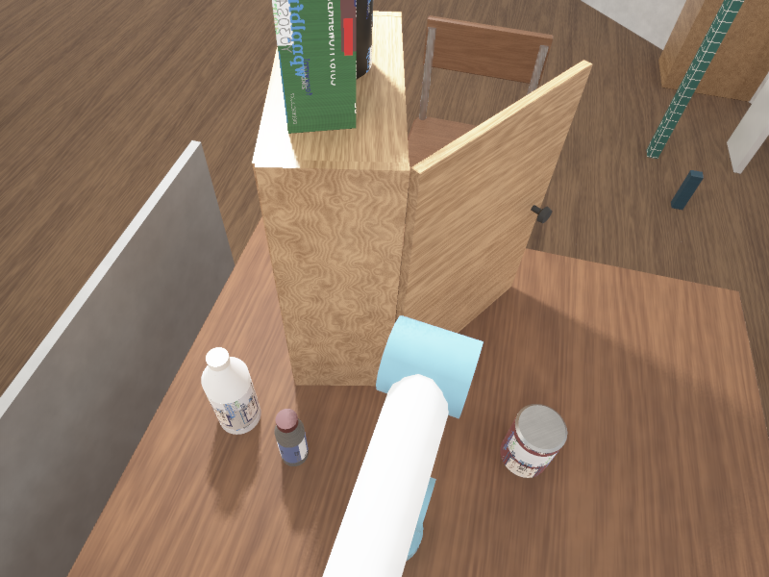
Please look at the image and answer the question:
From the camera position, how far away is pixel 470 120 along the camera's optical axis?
9.546 feet

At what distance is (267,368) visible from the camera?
932mm

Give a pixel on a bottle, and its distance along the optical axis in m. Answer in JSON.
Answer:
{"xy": [231, 391], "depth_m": 0.758}

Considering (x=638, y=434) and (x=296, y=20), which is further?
(x=638, y=434)

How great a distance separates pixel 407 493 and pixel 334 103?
0.391 meters

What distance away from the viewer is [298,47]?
1.670 feet

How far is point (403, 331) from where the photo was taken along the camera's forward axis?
40.9 centimetres

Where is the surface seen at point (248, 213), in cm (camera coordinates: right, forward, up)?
(-60.5, 242.5, 33.6)

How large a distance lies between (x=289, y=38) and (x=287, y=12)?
0.077 ft

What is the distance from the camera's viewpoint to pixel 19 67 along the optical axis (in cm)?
304.2

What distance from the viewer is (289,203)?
0.587 metres

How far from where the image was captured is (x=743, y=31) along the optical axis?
285.3cm

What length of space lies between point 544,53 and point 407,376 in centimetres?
173.1

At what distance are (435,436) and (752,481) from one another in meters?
0.733

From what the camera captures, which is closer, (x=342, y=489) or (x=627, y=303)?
(x=342, y=489)

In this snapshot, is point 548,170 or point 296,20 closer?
point 296,20

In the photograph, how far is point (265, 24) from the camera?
344.2 centimetres

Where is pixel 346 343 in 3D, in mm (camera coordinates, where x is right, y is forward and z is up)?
(-57, 814, -83)
